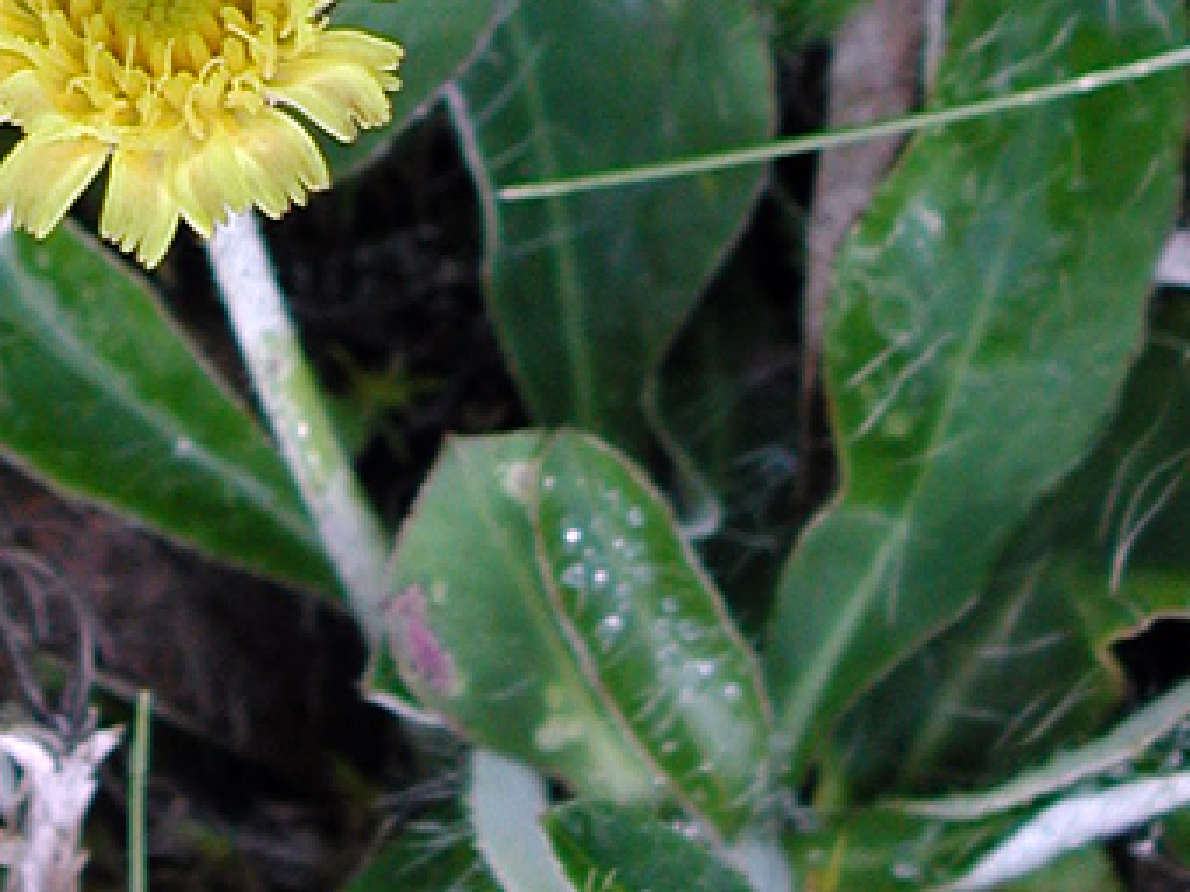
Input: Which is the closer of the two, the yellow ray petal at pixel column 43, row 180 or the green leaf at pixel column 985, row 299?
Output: yellow ray petal
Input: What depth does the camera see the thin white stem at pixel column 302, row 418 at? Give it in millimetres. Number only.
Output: 134
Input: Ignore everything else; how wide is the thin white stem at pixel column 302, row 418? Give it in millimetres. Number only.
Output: 3
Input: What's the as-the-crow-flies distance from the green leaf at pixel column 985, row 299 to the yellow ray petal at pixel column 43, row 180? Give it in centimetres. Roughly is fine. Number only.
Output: 5
